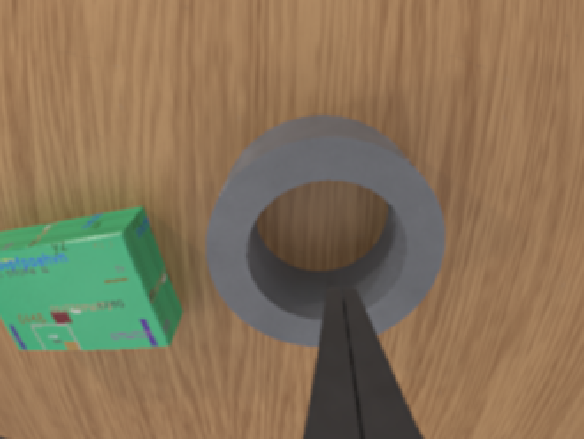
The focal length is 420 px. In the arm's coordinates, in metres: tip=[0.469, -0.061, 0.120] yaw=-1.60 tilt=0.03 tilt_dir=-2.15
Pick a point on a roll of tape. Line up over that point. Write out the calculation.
Roll of tape: at (294, 289)
Going straight down, the gripper lands at: (320, 173)
Error right in the image ≈ -0.015 m
Error up in the image ≈ -0.058 m
Image right, in the arm's axes = (cos(yaw), sin(yaw)) = (cos(-1.60), sin(-1.60)) = (-0.029, -1.000)
Image up, in the arm's axes = (-sin(yaw), cos(yaw)) = (1.000, -0.029)
Move = error right × image right + error up × image up = -0.015 × (-0.029, -1.000) + (-0.058) × (1.000, -0.029) = (-0.058, 0.017) m
New position = tip + move = (0.469, -0.061) + (-0.058, 0.017) = (0.411, -0.044) m
Distance to move = √((-0.058)² + 0.017²) = 0.060 m
Lined up already (within 0.02 m)? 0.060 ≥ 0.02, so no
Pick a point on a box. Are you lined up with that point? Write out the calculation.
Box: at (82, 284)
Going straight down, the gripper lands at: (320, 173)
Error right in the image ≈ -0.136 m
Error up in the image ≈ -0.052 m
Image right, in the arm's axes = (cos(yaw), sin(yaw)) = (cos(-1.60), sin(-1.60)) = (-0.029, -1.000)
Image up, in the arm's axes = (-sin(yaw), cos(yaw)) = (1.000, -0.029)
Move = error right × image right + error up × image up = -0.136 × (-0.029, -1.000) + (-0.052) × (1.000, -0.029) = (-0.048, 0.138) m
New position = tip + move = (0.469, -0.061) + (-0.048, 0.138) = (0.421, 0.077) m
Distance to move = √((-0.048)² + 0.138²) = 0.146 m
Lined up (within 0.02 m)? 0.146 ≥ 0.02, so no
